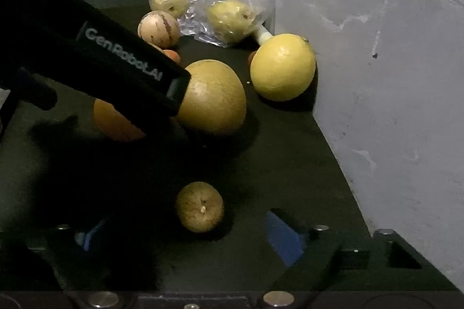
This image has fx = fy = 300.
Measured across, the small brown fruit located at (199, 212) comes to 3 cm.
